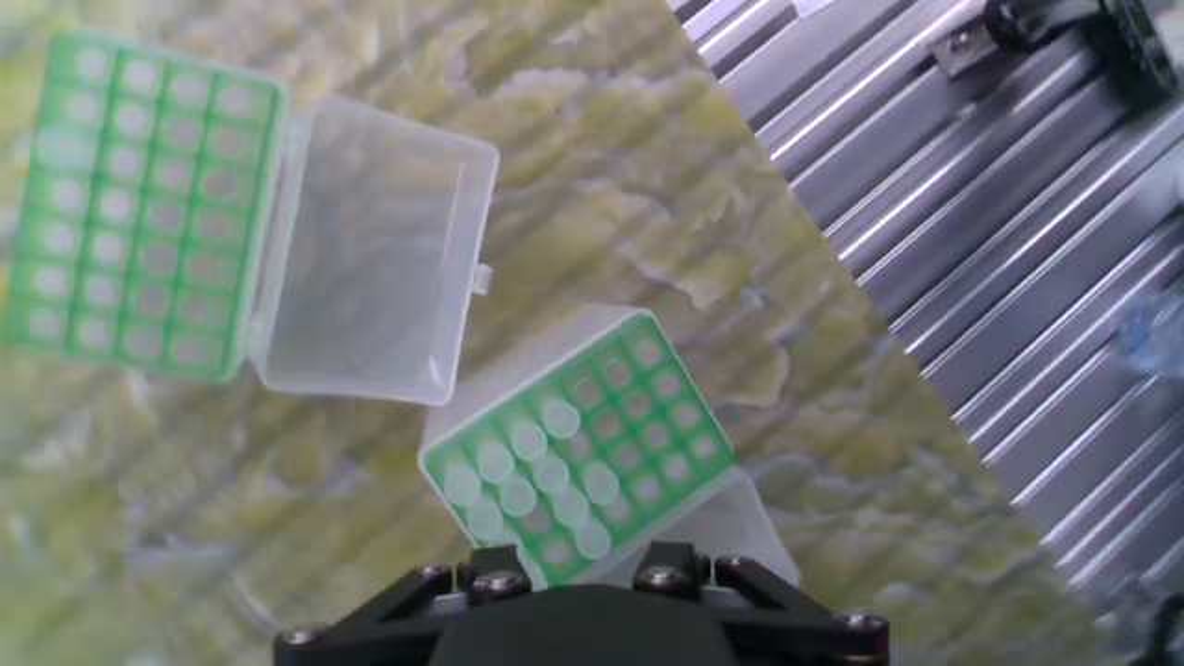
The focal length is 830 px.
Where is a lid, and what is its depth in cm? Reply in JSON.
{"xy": [372, 271], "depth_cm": 48.1}
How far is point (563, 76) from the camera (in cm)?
49.4
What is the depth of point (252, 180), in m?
0.339
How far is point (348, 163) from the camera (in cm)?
47.3
